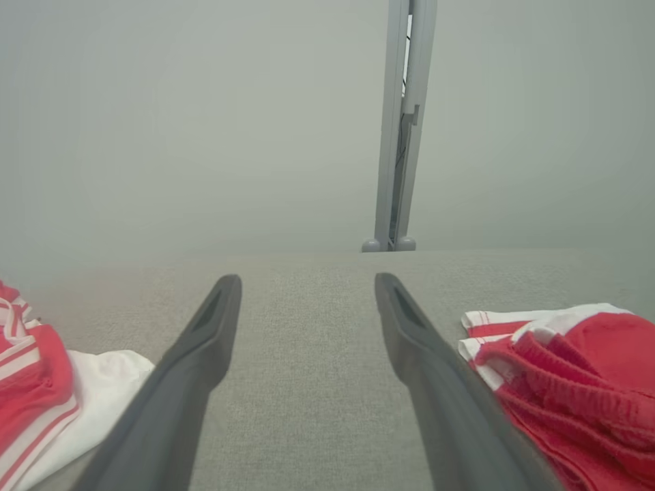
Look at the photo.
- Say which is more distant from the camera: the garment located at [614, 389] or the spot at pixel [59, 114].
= spot at pixel [59, 114]
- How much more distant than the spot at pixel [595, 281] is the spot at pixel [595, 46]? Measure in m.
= 0.211
